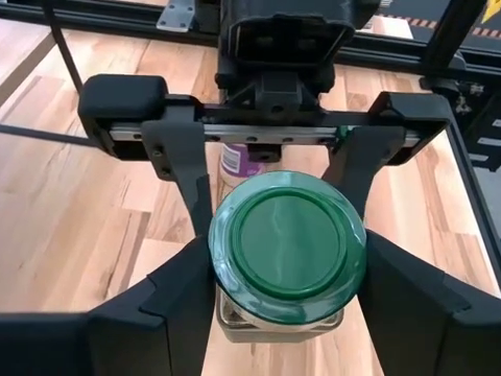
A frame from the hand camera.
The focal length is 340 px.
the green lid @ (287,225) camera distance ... 0.093 metres
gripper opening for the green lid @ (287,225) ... 0.030 metres
